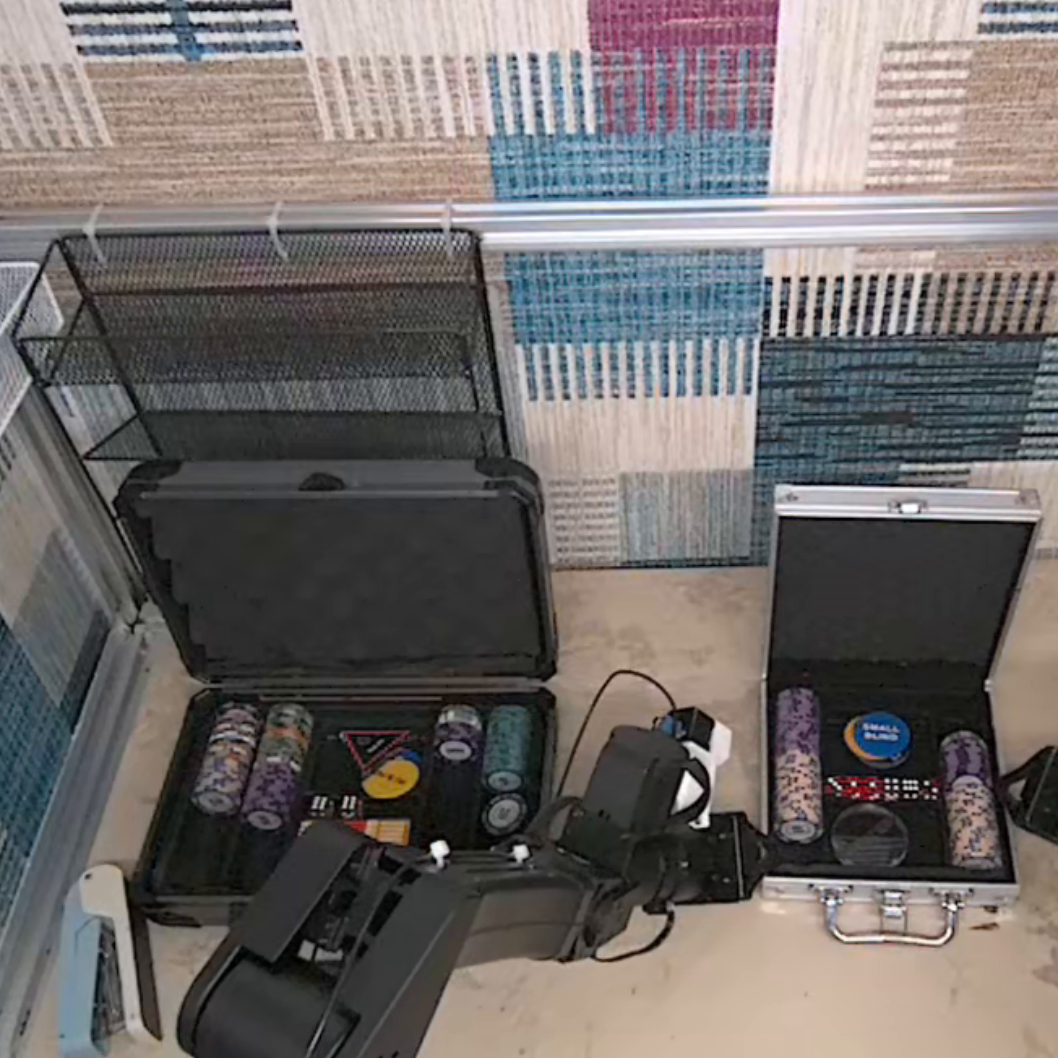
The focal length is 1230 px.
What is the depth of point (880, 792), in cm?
104.1
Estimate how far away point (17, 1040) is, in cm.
95.9
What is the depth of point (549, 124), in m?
0.91
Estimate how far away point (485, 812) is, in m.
1.03
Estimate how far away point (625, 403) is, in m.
1.12
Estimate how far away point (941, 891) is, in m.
0.97
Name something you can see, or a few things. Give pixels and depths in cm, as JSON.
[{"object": "blue grey stapler", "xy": [99, 959], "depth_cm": 93.9}, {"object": "teal chip stack", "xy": [511, 729], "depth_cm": 105.9}, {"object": "black mesh shelf rack", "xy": [200, 344], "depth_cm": 105.5}, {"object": "small purple chip stack", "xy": [456, 735], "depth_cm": 105.8}, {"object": "purple mixed chip stack", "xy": [271, 789], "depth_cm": 102.1}, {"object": "blue orange chip stack", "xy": [218, 787], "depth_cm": 102.2}]
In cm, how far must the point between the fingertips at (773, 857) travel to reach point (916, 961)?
13.8
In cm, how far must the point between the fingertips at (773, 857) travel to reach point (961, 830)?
15.4
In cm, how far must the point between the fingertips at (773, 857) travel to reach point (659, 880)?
16.0
